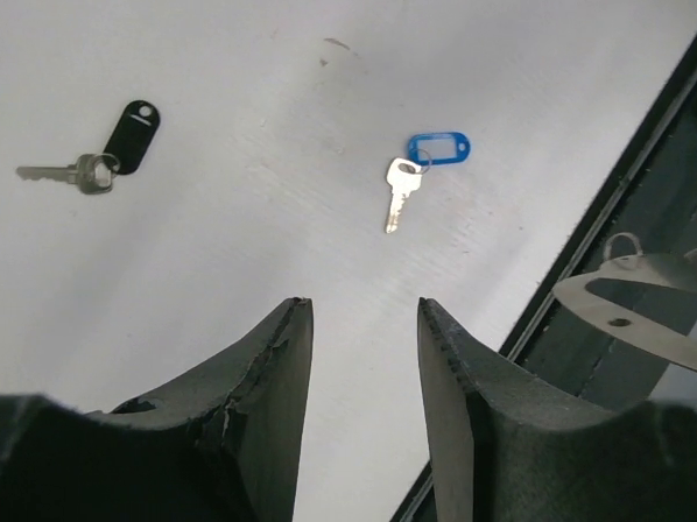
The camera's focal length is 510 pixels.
Ignoring sideways offset, the blue-tagged key at column 443, row 148 is ahead of the fingertips along the approach axis by 21.0 centimetres.
The lateral move that lines the hand up with the blue-tagged key at column 443, row 148 is 5.4 centimetres right.
